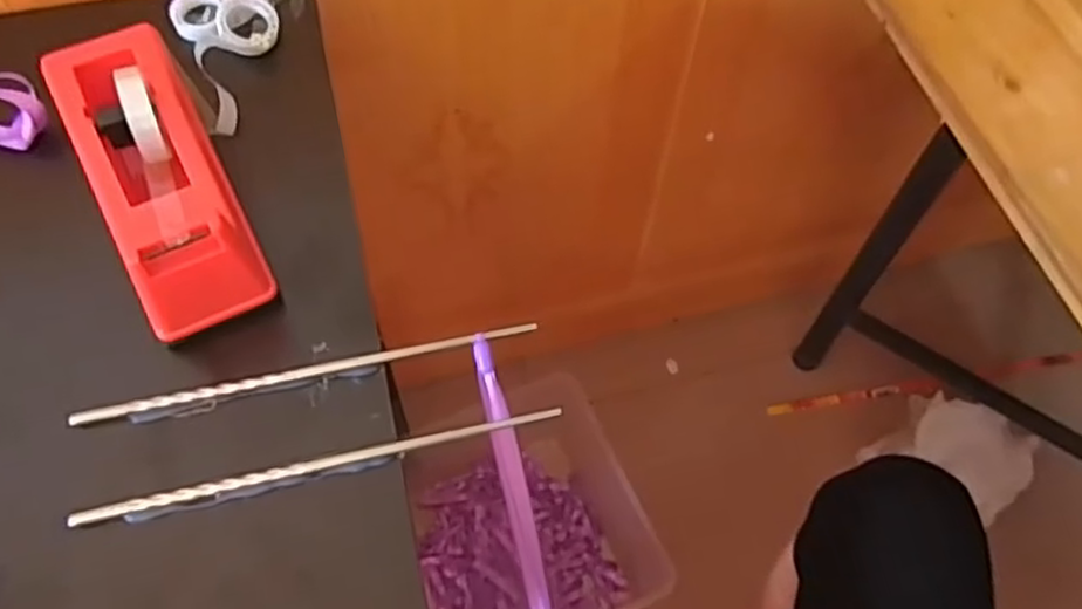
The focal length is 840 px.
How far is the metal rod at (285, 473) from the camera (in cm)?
39.1
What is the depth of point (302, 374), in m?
0.410
